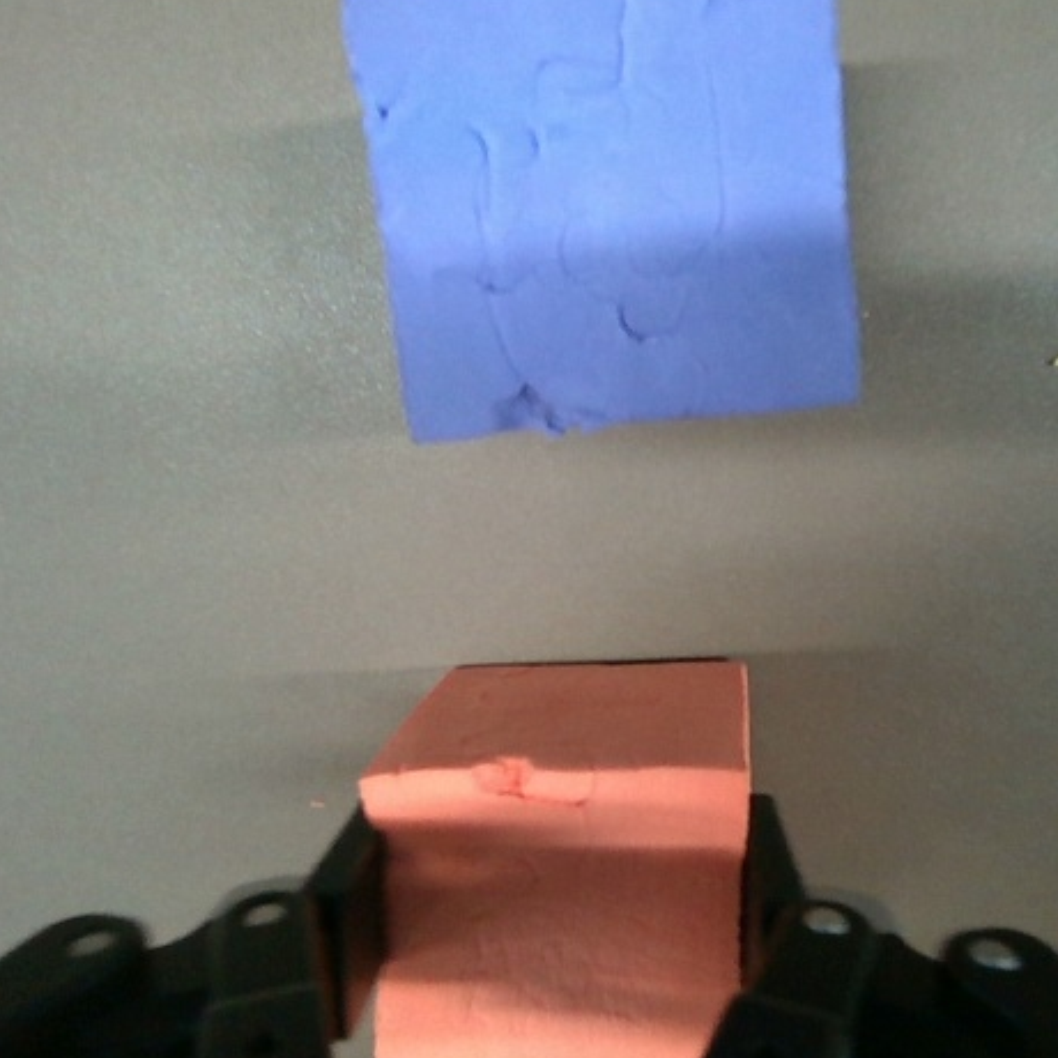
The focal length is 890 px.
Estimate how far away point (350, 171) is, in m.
0.169
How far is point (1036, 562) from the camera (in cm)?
18.0
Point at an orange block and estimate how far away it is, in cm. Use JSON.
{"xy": [560, 808], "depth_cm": 13.3}
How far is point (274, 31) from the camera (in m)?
0.164
